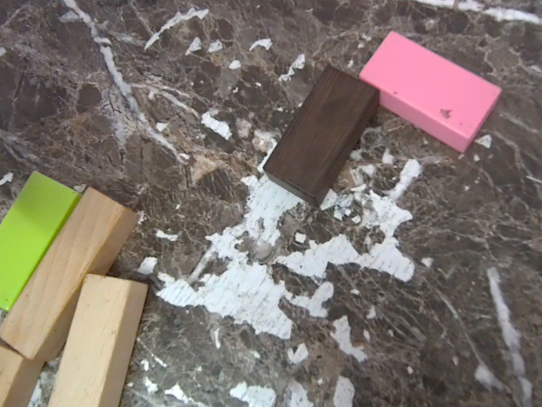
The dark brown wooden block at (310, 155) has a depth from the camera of 19 cm.
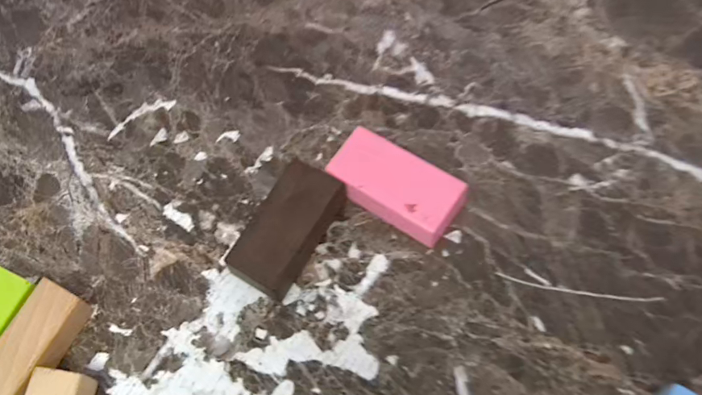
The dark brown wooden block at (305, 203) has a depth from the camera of 25 cm.
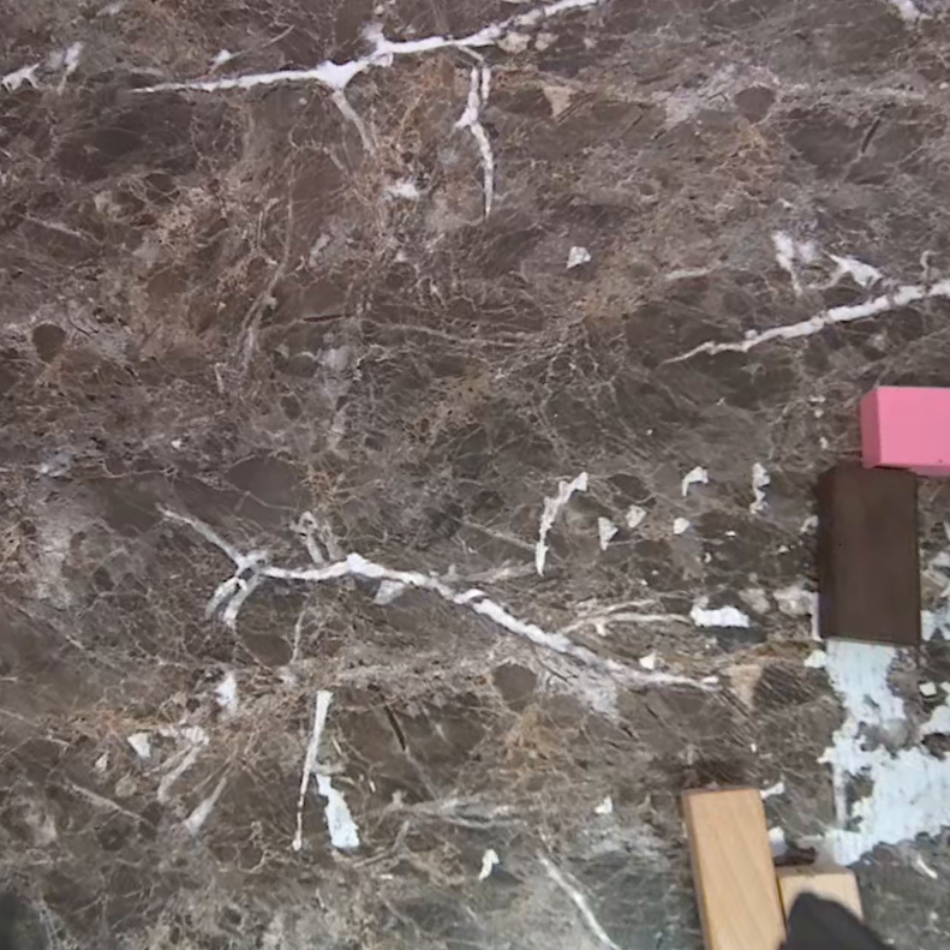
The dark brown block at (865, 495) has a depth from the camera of 30 cm.
